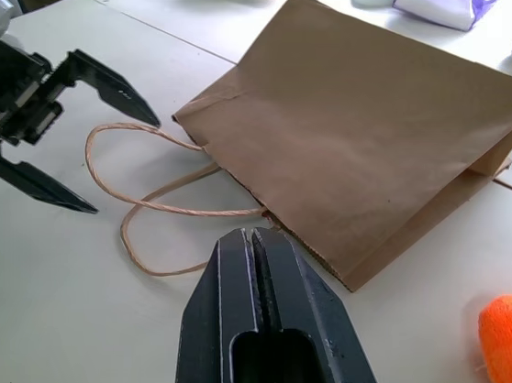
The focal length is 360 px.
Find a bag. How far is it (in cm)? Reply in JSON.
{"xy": [358, 130], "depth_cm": 24.1}
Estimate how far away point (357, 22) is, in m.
0.260
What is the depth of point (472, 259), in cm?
21.7
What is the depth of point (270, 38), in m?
0.302
